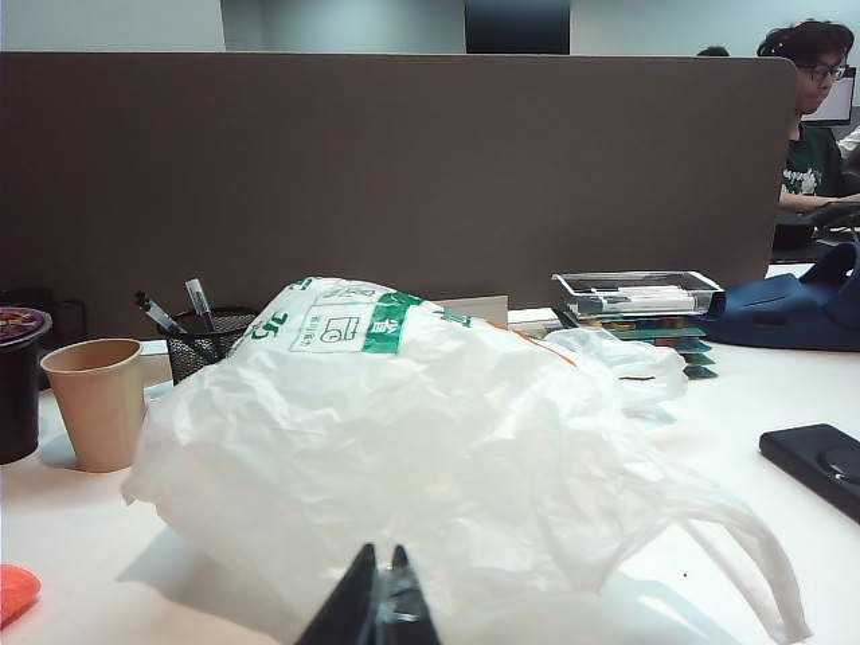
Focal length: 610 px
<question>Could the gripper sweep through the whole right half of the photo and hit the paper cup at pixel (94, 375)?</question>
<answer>no</answer>
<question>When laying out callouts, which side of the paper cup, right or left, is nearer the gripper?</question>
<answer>right</answer>
